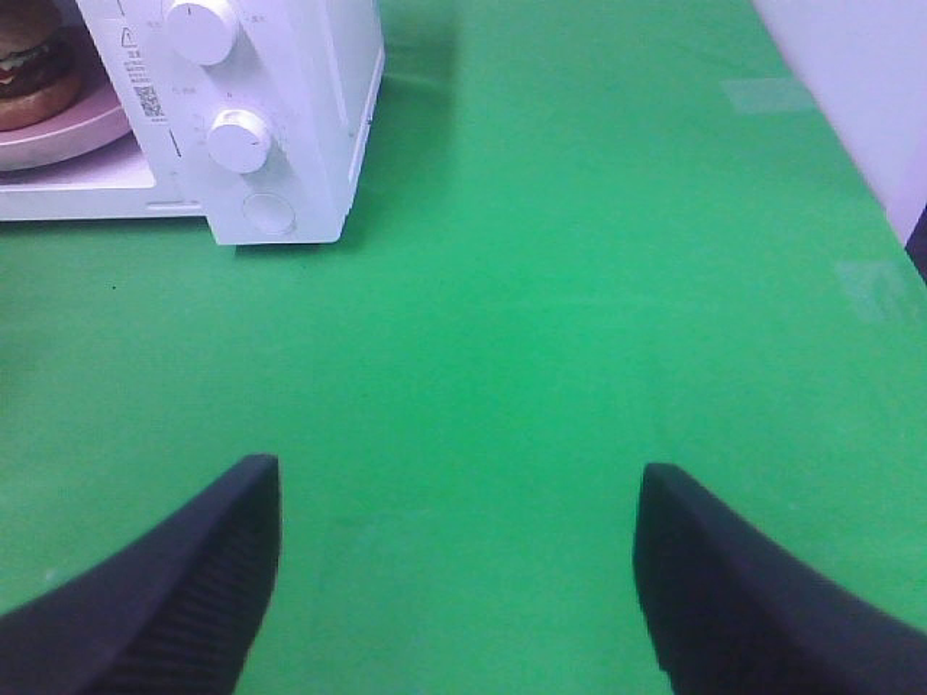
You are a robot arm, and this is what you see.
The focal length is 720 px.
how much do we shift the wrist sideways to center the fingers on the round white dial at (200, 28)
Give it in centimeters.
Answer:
Estimate: 13.6 centimeters left.
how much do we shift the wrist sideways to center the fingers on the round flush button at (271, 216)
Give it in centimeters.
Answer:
Estimate: 12.7 centimeters left.
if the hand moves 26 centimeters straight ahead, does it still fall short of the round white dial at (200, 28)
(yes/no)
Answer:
yes
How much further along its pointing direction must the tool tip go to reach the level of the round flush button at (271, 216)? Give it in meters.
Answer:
Around 0.403 meters to go.
